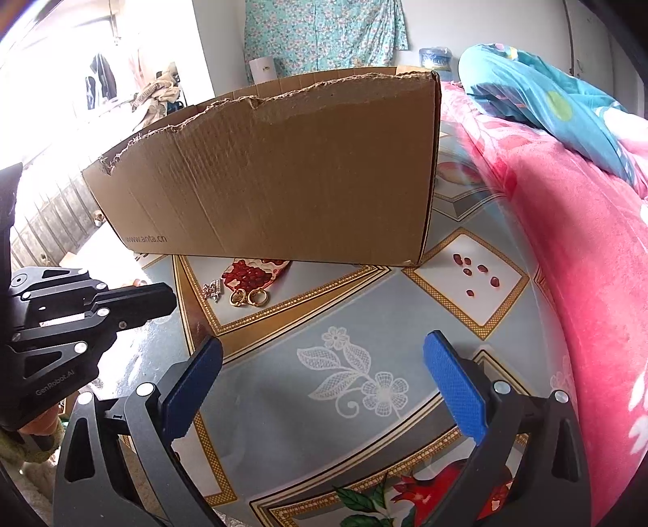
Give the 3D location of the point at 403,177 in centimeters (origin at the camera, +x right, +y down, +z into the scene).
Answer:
(4.0, -4.4, 11.0)

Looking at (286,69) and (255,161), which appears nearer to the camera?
(255,161)

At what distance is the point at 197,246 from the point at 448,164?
0.279m

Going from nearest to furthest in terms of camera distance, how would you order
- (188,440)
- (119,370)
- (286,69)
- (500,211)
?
(188,440) < (119,370) < (500,211) < (286,69)

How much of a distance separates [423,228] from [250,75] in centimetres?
238.6

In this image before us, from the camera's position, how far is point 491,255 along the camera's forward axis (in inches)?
5.75

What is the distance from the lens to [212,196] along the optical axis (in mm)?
144

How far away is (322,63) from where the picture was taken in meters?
1.564

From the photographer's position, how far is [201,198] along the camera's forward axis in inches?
5.78

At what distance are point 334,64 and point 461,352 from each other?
88.73 inches

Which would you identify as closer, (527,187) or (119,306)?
(119,306)

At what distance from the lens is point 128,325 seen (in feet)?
0.356

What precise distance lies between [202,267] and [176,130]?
4.39 inches

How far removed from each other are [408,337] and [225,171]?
136 millimetres

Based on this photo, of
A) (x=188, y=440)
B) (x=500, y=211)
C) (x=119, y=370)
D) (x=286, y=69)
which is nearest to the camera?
(x=188, y=440)

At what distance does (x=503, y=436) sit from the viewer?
0.041m

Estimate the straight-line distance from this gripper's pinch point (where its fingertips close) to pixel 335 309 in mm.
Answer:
20

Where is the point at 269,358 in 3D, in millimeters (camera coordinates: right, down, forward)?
(-28, 49, 126)

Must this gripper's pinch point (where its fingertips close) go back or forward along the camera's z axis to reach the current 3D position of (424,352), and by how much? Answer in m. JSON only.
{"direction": "back", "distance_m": 0.019}

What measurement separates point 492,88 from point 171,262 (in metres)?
0.515

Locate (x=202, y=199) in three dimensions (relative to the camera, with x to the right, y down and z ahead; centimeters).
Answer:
(-7.8, -4.5, 14.7)

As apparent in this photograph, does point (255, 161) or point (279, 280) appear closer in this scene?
point (255, 161)

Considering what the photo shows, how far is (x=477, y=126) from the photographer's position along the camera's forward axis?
1.064 feet

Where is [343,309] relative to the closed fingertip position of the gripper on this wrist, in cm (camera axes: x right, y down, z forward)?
(1.2, -1.3, 1.2)

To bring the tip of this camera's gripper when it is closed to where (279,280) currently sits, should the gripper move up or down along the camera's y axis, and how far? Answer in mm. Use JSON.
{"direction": "up", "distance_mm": 28}

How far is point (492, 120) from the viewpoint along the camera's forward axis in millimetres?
307

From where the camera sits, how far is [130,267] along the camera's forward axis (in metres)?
0.209
